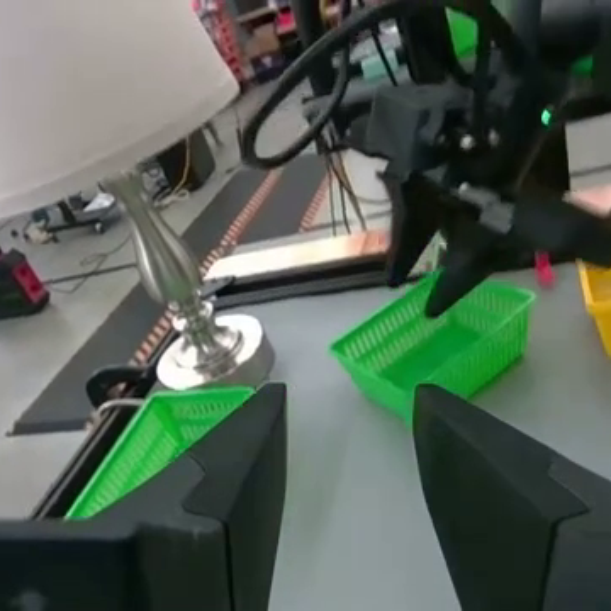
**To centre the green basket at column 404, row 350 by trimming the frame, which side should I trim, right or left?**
Left.

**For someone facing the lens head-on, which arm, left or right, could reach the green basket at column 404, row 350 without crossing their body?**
Left.

